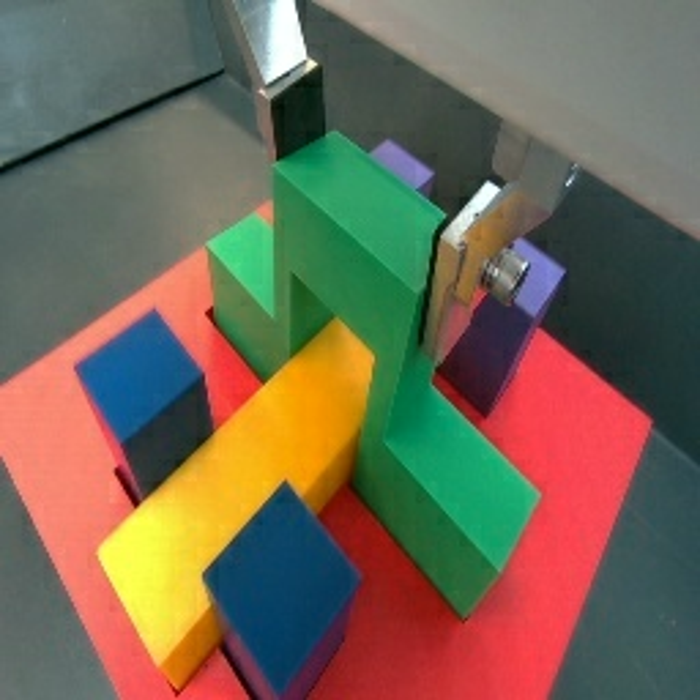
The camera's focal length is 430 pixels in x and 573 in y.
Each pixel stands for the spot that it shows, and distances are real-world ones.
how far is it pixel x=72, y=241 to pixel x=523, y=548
~33.4 centimeters
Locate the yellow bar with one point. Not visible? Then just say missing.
x=261, y=479
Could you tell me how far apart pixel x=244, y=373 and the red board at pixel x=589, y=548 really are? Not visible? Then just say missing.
Just about 16.6 centimeters.
